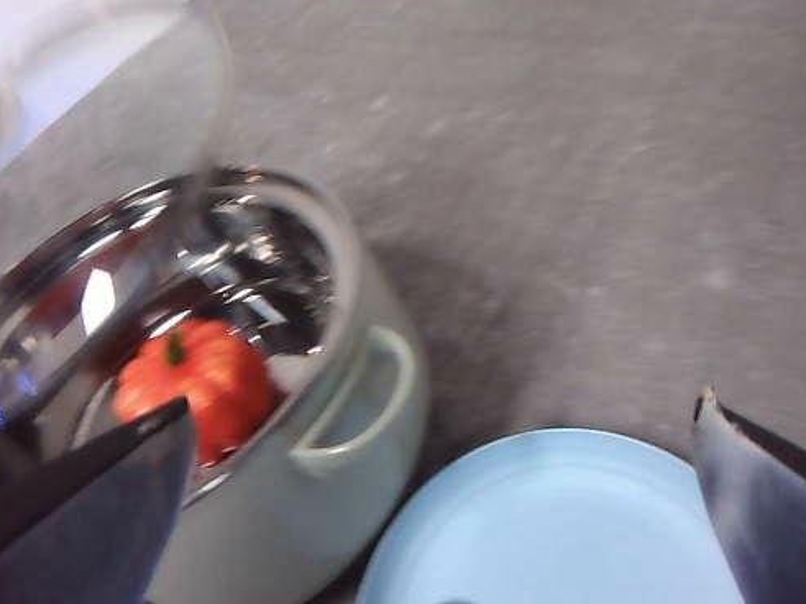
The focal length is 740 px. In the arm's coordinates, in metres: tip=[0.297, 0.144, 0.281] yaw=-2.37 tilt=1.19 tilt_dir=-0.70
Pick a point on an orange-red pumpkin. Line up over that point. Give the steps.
Orange-red pumpkin: at (197, 381)
Where the gripper would land: below the image
Offset right in the image ≈ -0.165 m
Offset up in the image ≈ 0.156 m
Image right, in the arm's axes = (cos(yaw), sin(yaw)) = (cos(-2.37), sin(-2.37)) = (-0.717, -0.697)
Image up, in the arm's axes = (-sin(yaw), cos(yaw)) = (0.697, -0.717)
Move = offset right · image right + offset up · image up = -0.165 · (-0.717, -0.697) + 0.156 · (0.697, -0.717) = (0.227, 0.003) m
New position = tip + move = (0.297, 0.144) + (0.227, 0.003) = (0.524, 0.147) m
Distance to move = √(0.227² + 0.003²) = 0.227 m
Lined up before the move (within 0.02 m)? 0.227 ≥ 0.02, so no
